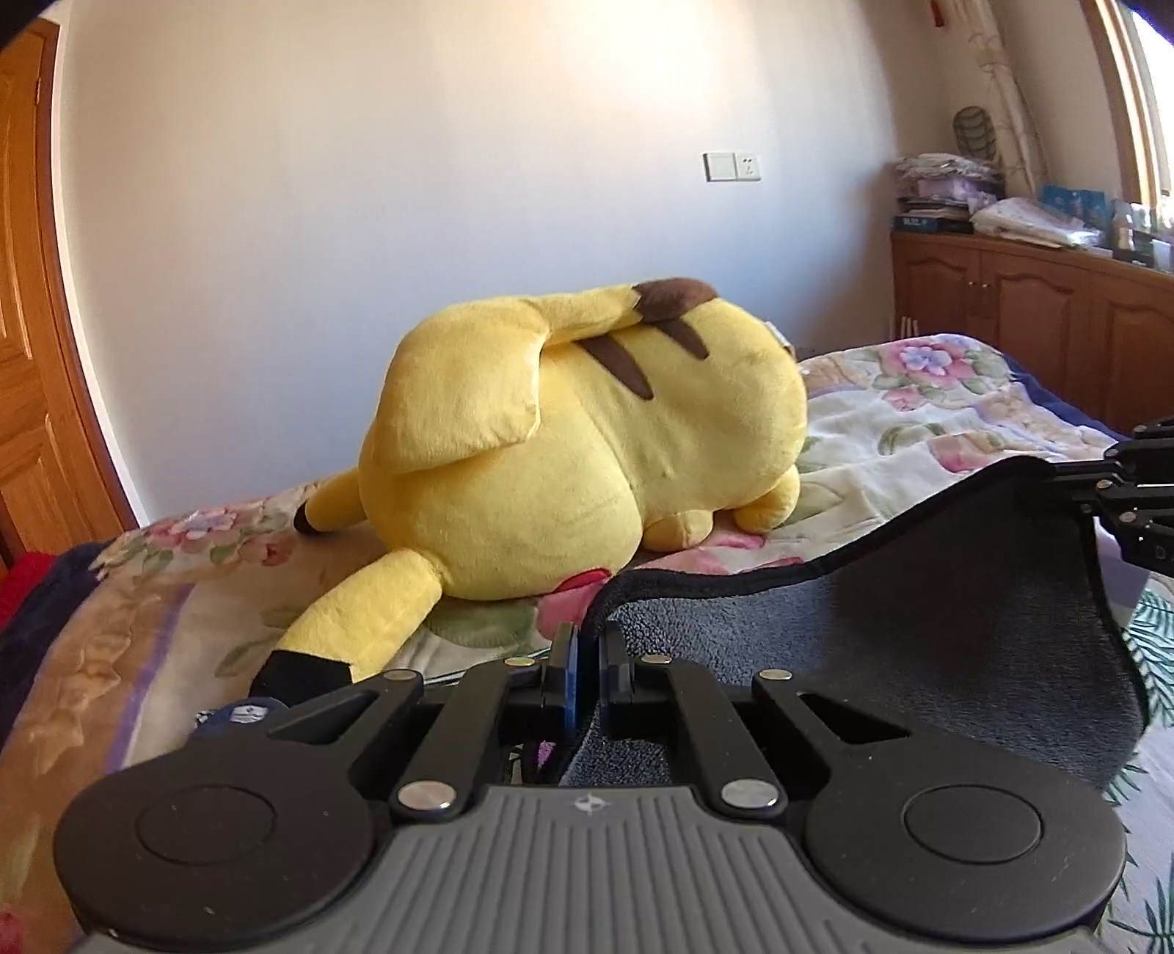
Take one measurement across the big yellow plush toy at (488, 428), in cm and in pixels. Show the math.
Physical span ~ 21.9 cm
Endpoints: (445, 309), (548, 591)
Span in the image = sqrt((548 - 445)**2 + (591 - 309)**2) = 300 px
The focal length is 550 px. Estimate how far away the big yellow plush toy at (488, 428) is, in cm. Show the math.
Depth = focal length * physical span / span in the image = 550 * 21.9 / 300 = 40.1 cm
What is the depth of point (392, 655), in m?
0.332
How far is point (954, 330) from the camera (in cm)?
129.3
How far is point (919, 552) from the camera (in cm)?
20.0
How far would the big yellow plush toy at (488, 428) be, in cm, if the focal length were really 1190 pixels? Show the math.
Depth = focal length * physical span / span in the image = 1190 * 21.9 / 300 = 86.9 cm
